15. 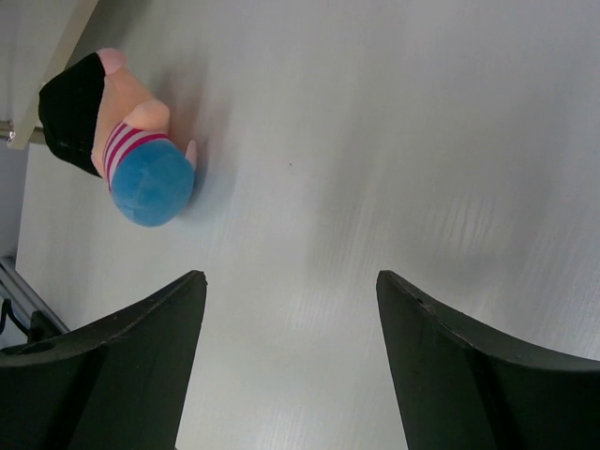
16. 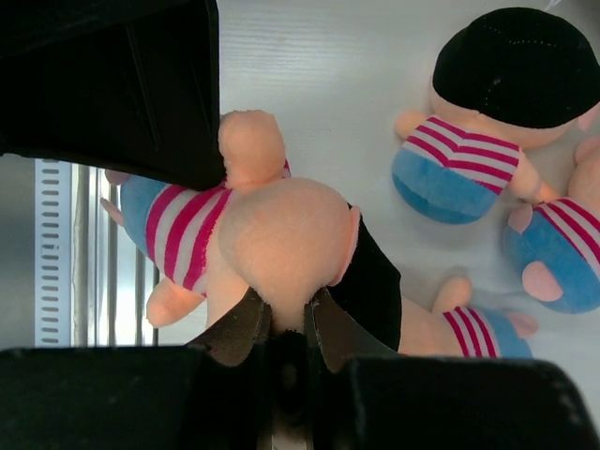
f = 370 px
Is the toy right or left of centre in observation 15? Left
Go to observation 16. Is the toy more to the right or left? Right
